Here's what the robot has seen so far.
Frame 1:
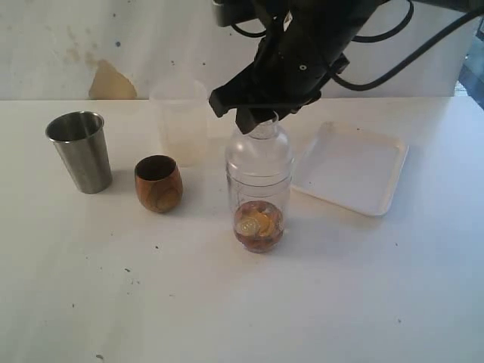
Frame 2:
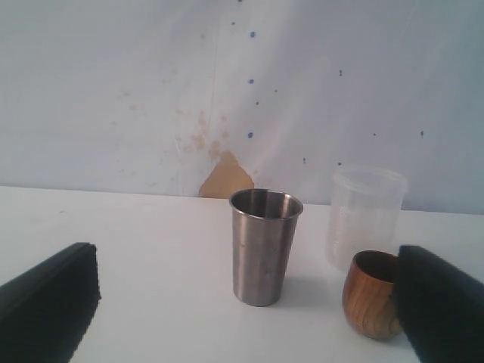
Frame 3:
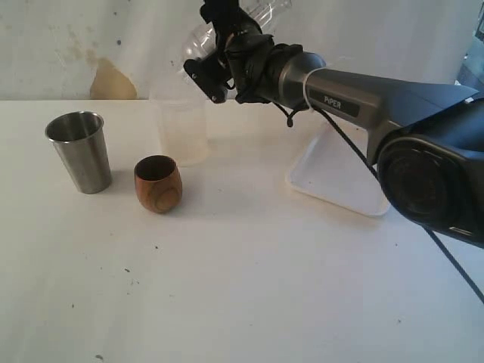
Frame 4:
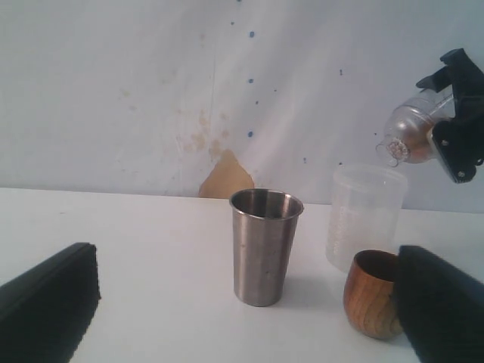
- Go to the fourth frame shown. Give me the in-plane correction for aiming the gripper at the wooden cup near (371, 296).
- 13.3 cm right and 19.2 cm down
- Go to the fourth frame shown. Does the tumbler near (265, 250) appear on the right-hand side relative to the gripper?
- yep
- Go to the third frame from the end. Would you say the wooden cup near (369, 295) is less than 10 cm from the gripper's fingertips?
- nope
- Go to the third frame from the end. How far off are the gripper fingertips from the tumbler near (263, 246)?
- 29.9 cm
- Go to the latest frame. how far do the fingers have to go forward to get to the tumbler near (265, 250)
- 25.4 cm
